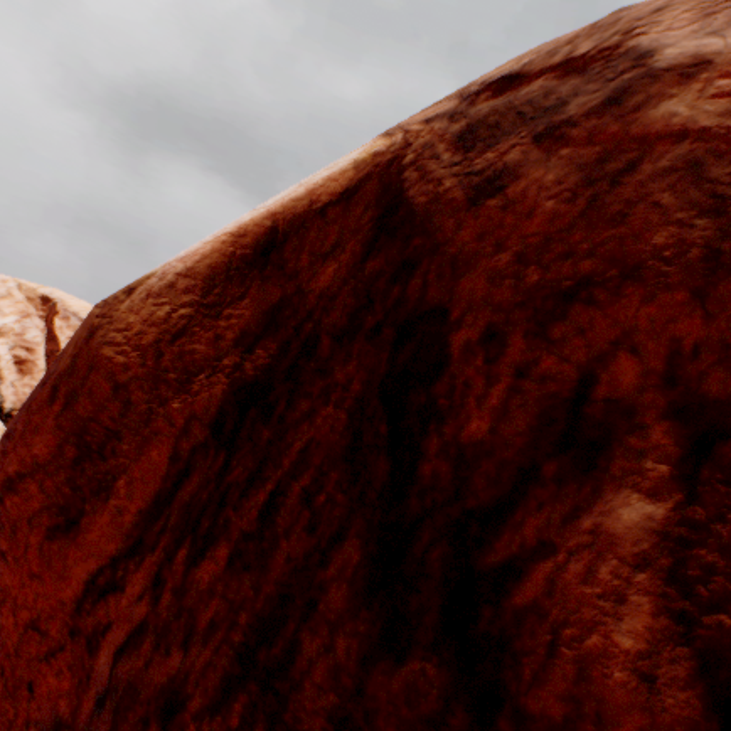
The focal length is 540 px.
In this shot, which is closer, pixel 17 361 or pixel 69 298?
pixel 17 361

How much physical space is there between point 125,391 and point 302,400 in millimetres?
1037

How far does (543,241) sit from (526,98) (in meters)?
0.85

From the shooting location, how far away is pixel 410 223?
2469 millimetres

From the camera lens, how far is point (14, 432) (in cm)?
300

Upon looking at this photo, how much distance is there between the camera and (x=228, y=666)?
2.16 m

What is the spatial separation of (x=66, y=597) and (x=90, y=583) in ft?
0.79

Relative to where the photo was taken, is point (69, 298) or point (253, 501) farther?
point (69, 298)

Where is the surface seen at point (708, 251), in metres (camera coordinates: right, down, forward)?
(1.01, -0.33, 1.69)

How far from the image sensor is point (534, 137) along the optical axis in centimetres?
222

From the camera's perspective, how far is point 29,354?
35.8 m

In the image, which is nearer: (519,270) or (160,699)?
(519,270)

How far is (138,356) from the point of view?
111 inches

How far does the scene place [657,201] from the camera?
1820 millimetres

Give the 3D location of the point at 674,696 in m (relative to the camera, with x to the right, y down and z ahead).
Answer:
(0.76, 0.83, 1.37)

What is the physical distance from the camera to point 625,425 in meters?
1.69

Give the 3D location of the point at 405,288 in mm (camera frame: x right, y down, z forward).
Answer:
(158, -319, 2315)

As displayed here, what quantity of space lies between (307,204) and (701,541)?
7.39 ft

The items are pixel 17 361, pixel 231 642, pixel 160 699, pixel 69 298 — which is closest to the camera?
pixel 231 642

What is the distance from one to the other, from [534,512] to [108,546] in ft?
7.53

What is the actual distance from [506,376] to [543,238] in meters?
0.52

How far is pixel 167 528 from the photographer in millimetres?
2676

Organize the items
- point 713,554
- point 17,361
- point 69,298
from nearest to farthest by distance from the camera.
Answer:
point 713,554, point 17,361, point 69,298
